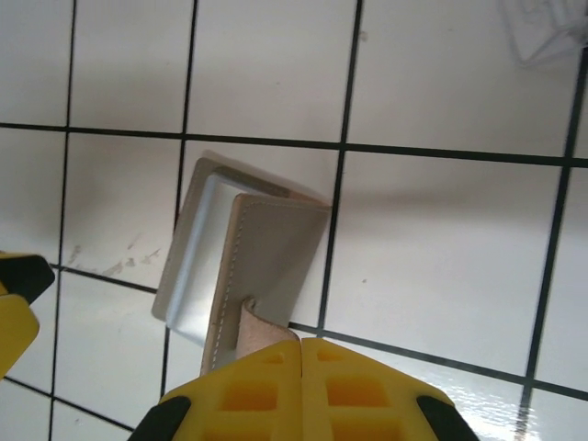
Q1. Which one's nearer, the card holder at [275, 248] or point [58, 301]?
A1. The card holder at [275, 248].

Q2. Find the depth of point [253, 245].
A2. 5.2in.

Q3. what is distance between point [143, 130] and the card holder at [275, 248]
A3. 5.6in.

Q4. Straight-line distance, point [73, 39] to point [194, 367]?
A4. 9.4in.

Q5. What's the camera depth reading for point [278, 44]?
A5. 7.8in.

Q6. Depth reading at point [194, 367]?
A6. 8.9in.

